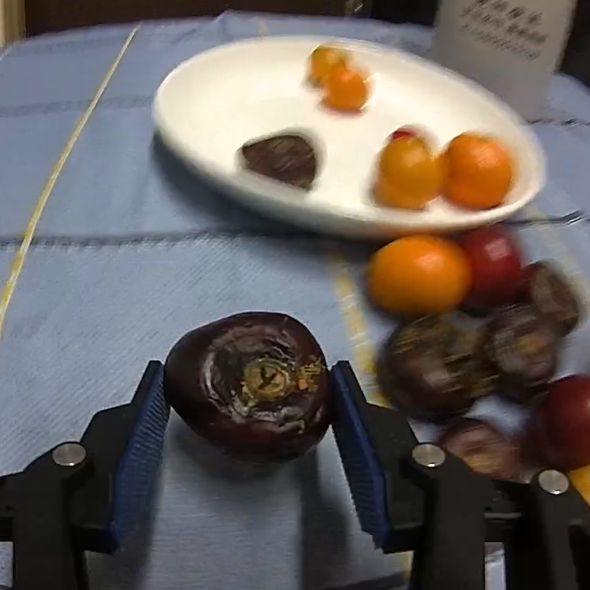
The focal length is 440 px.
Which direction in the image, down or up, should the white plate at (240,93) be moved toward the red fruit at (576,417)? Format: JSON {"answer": "down"}
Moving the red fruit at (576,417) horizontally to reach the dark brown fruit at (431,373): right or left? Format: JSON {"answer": "left"}
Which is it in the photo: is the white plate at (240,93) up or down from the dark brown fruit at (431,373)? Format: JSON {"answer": "up"}
